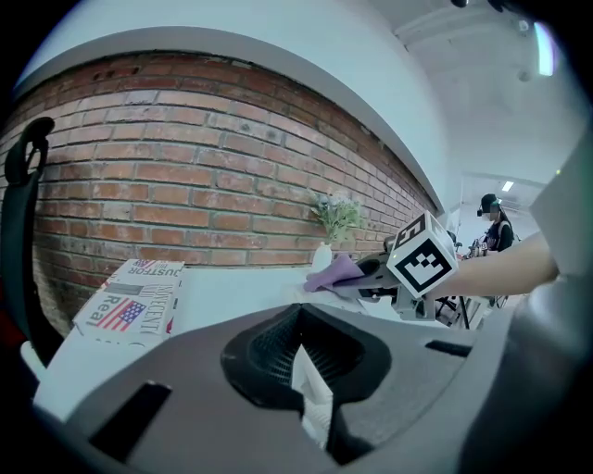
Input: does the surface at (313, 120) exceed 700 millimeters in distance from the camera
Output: no
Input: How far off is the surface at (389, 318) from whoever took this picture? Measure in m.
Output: About 0.299 meters from the camera.
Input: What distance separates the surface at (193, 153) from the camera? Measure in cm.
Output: The surface at (193, 153) sits about 30.2 centimeters away.
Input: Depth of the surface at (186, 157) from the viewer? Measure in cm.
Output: Depth: 29.7 centimeters.
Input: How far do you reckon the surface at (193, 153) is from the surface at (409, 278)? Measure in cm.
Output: About 53.5 centimeters, straight-line.
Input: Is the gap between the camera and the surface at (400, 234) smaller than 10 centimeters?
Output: no
